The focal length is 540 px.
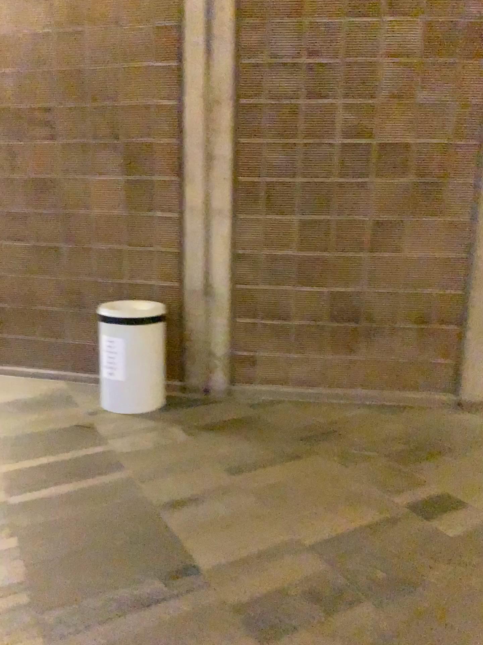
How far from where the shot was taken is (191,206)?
3.81 metres

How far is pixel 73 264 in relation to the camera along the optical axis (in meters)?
4.09

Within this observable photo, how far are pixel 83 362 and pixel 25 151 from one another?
166 cm

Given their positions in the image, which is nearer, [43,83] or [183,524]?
[183,524]

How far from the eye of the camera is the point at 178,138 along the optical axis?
3.73 metres

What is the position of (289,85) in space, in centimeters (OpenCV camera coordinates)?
(33, -155, 363)

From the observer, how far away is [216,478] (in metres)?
2.76

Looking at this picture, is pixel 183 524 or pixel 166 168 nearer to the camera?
pixel 183 524

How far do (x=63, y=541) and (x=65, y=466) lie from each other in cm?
68

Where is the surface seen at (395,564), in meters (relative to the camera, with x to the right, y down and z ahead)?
(0.61, 0.98, 2.12)

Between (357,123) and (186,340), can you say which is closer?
(357,123)

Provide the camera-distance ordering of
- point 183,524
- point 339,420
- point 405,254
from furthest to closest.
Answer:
point 405,254
point 339,420
point 183,524

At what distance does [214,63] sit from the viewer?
11.9ft

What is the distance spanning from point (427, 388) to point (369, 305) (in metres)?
0.76

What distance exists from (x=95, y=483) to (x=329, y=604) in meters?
1.31

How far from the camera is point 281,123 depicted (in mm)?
3682

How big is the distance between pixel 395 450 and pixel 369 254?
141 centimetres

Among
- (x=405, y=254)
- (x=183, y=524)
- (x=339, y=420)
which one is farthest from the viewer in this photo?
(x=405, y=254)

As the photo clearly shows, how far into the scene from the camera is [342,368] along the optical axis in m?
4.00

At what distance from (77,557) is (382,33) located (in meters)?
3.52

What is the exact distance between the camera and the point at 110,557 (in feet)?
6.98

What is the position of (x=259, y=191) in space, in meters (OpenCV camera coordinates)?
(0.13, -0.87, 3.79)

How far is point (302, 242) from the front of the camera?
384 centimetres
